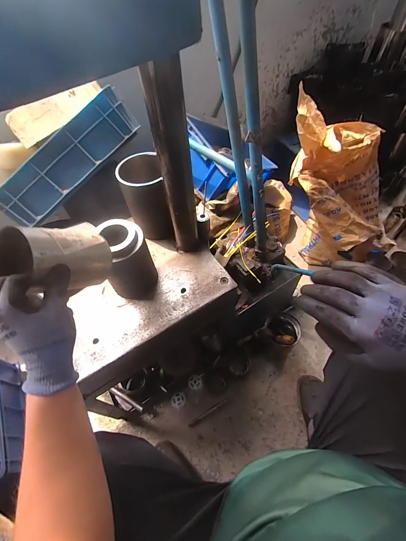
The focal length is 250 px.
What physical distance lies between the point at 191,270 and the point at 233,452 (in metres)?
0.591

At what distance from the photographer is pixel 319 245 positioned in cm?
112.8

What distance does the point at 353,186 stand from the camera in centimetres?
93.2

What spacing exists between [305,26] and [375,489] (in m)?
1.588

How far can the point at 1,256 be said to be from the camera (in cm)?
34.9

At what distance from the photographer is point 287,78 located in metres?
1.240

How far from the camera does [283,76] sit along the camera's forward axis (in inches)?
48.04

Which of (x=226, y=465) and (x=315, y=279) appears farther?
(x=226, y=465)

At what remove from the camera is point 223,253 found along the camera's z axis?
2.500 ft

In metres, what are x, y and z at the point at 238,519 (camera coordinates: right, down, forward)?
(0.049, 0.348, 0.355)

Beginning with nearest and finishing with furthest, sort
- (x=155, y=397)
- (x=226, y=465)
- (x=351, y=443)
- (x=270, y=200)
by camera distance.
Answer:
(x=351, y=443) → (x=226, y=465) → (x=155, y=397) → (x=270, y=200)

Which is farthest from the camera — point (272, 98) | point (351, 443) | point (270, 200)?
point (272, 98)

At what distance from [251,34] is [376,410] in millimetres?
705

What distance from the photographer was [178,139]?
45.5cm

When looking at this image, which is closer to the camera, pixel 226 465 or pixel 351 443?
pixel 351 443

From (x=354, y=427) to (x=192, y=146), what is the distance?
0.808 meters

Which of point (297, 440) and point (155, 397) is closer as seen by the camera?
point (297, 440)

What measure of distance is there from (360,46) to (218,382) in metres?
1.584

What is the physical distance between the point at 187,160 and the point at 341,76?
1156mm

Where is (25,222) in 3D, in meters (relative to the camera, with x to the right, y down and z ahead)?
(-0.488, -0.134, 0.699)

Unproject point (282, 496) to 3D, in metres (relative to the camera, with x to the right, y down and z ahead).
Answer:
(0.110, 0.312, 0.350)

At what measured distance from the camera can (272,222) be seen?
1139 millimetres

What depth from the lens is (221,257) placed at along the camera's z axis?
757 millimetres
